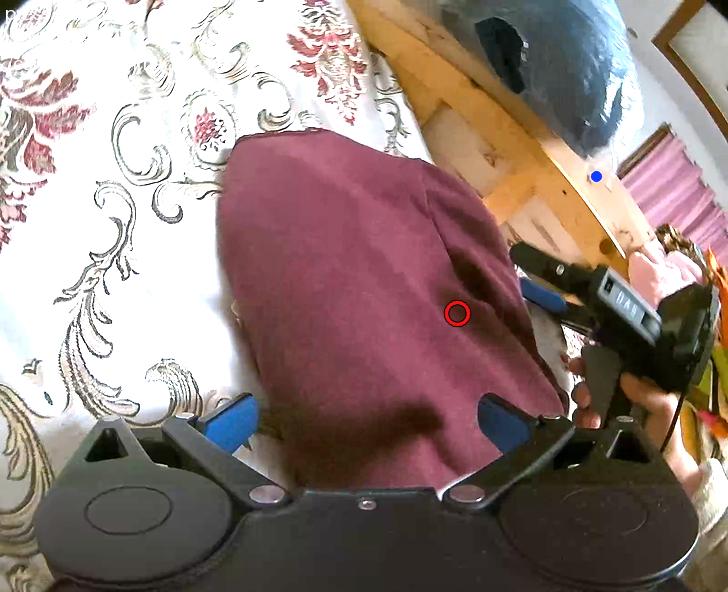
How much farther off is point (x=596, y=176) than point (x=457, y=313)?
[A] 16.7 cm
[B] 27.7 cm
[A]
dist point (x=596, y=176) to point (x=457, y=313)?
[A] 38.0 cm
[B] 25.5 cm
[A]
